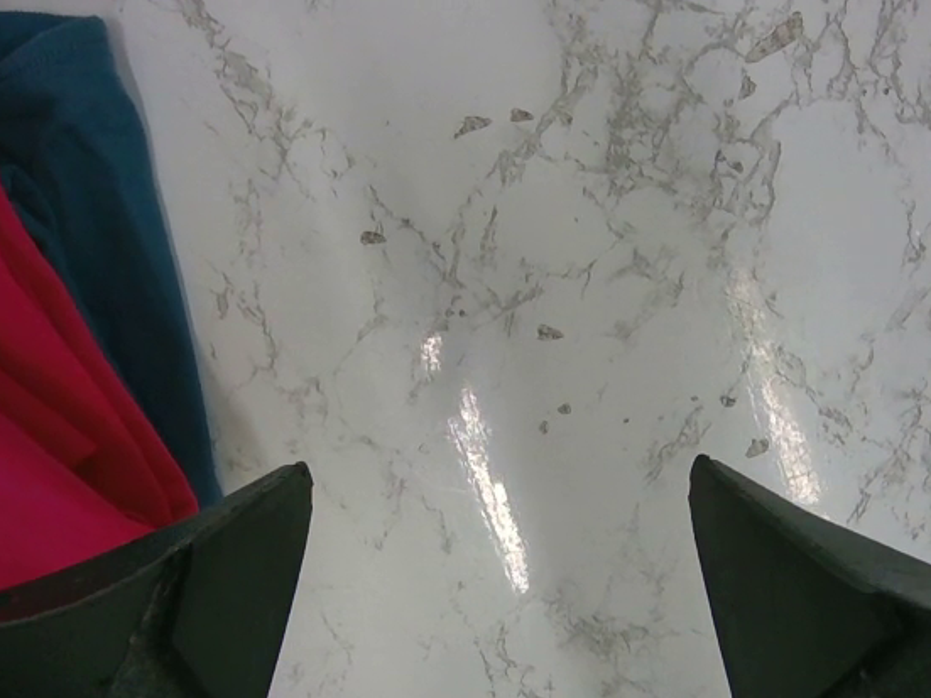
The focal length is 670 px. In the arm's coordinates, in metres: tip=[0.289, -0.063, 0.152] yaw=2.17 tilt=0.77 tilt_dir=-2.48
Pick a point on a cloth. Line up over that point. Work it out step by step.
Cloth: pixel (43, 103)
Going straight down, the gripper lands at: (520, 397)
Gap right in the picture ≈ -0.184 m
Gap up in the picture ≈ 0.119 m
Picture right, in the arm's axes = (cos(yaw), sin(yaw)) = (cos(2.17), sin(2.17)) = (-0.564, 0.826)
Picture up, in the arm's axes = (-sin(yaw), cos(yaw)) = (-0.826, -0.564)
Move = gap right * picture right + gap up * picture up = -0.184 * (-0.564, 0.826) + 0.119 * (-0.826, -0.564) = (0.005, -0.219) m
Goal = tip + move = (0.289, -0.063) + (0.005, -0.219) = (0.294, -0.282) m
Length of the move = sqrt(0.005^2 + (-0.219)^2) = 0.219 m
Lined up before the move (within 0.02 m)? 0.219 >= 0.02, so no
